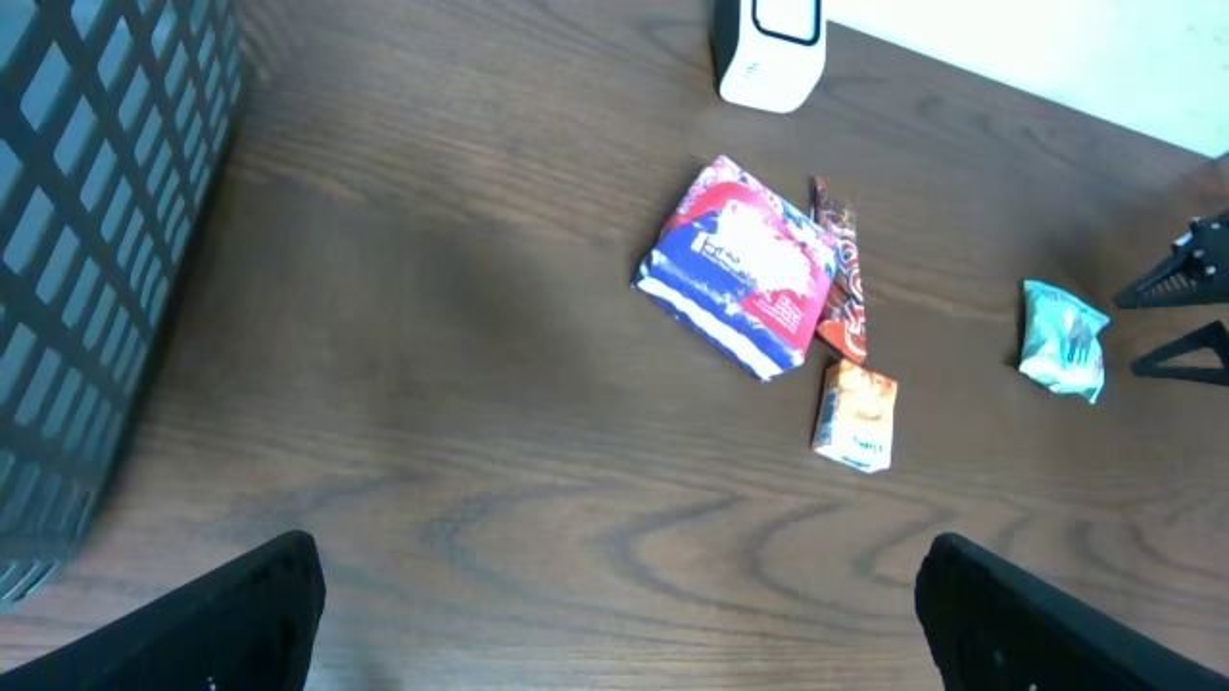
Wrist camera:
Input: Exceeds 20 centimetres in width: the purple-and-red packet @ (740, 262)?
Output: no
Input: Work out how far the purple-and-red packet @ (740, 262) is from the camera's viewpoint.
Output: roughly 46.4 centimetres
